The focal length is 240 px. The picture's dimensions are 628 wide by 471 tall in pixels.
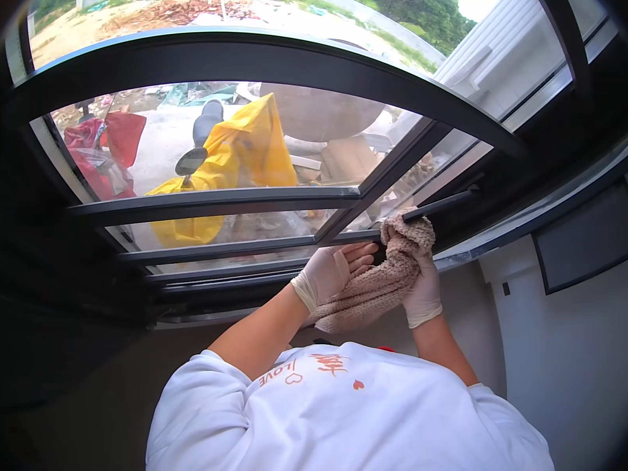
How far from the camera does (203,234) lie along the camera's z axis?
816 millimetres

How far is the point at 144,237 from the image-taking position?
64.82 inches

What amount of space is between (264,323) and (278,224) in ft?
3.121

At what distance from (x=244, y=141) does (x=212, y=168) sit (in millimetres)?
193

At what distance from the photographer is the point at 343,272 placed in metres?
0.415

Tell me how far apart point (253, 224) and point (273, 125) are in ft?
1.747

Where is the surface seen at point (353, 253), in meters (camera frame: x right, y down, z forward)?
(0.072, 0.032, 0.429)

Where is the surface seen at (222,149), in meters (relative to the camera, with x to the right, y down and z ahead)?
(-0.391, -0.368, 0.936)

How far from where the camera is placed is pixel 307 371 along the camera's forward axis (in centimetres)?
20.9

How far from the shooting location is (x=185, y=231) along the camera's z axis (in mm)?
767

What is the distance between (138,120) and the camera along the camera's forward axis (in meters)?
0.927

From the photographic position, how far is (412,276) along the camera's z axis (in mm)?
335

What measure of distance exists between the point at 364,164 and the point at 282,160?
2.933 feet

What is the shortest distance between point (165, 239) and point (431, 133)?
83.0 cm

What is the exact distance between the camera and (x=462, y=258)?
1758 millimetres

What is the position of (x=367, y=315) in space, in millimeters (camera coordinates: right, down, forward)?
(88, 132, 376)

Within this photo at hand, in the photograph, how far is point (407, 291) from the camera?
340 mm
